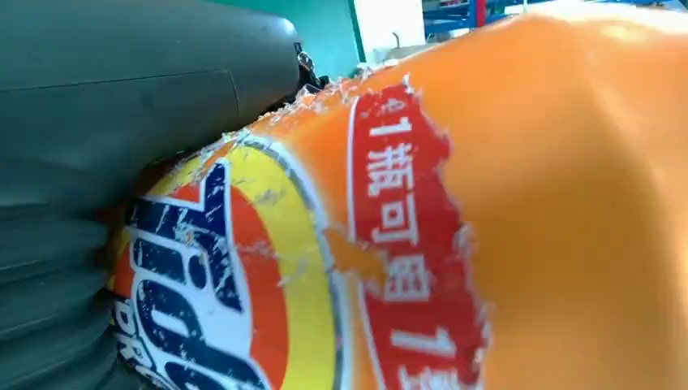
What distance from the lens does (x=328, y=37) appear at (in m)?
0.499

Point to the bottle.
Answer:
(503,211)
